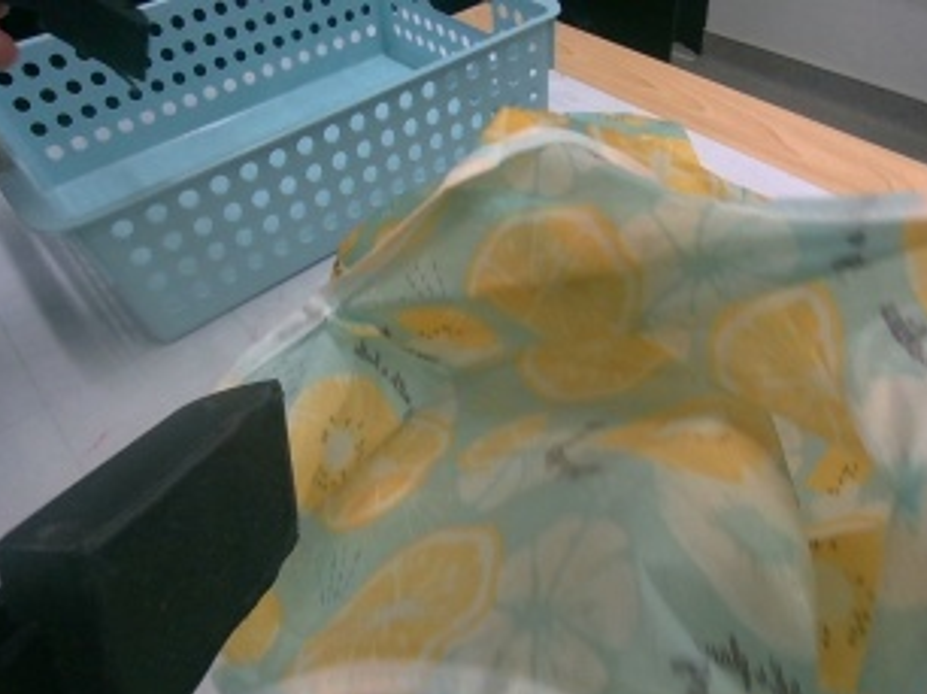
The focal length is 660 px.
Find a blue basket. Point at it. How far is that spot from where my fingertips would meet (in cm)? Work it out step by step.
Where the fingertips would meet: pixel (608, 401), depth ≈ 11.2 cm
Blue basket: pixel (283, 83), depth ≈ 49.0 cm
Ahead = object depth - fingertip depth = 49.0 - 11.2 = 37.8 cm
Right of the fingertips ≈ -21.3 cm
Down from the fingertips ≈ -21.6 cm
Total distance = √(ahead² + right² + down²) = √(37.8² + (-21.3)² + (-21.6)²) = 48.5 cm
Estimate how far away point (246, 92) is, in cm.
47.5
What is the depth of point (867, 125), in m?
1.578
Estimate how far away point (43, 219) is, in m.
0.268
